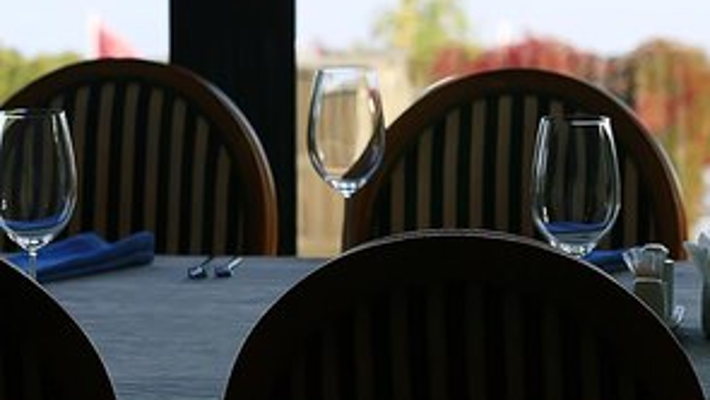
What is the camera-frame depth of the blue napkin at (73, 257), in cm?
433.3
